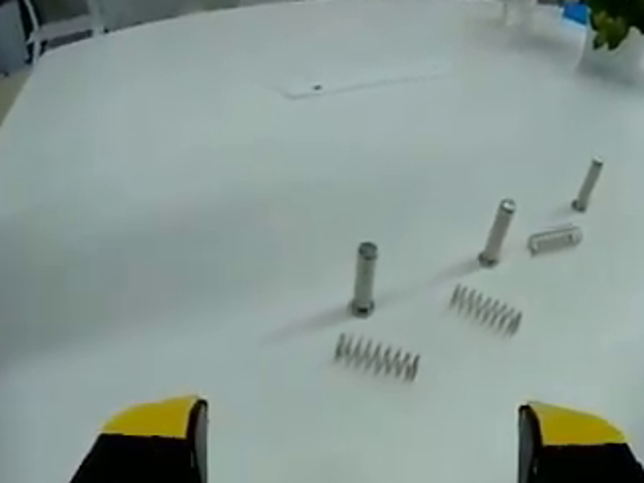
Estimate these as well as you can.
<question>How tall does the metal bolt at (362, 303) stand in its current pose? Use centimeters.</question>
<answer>Its top is 5.9 centimeters up.</answer>
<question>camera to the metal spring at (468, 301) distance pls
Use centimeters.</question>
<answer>It's roughly 29.5 centimeters from the lens.</answer>
